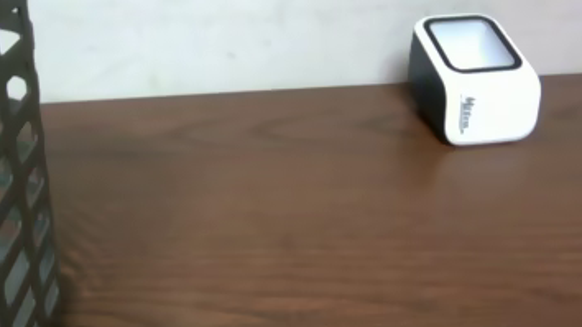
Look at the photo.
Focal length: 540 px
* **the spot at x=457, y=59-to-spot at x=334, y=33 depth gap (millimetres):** 79
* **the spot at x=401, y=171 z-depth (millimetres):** 457
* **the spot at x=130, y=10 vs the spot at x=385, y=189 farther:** spot at x=130, y=10
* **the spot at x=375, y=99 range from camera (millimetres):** 578
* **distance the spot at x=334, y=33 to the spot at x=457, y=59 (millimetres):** 137
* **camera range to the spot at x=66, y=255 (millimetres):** 354
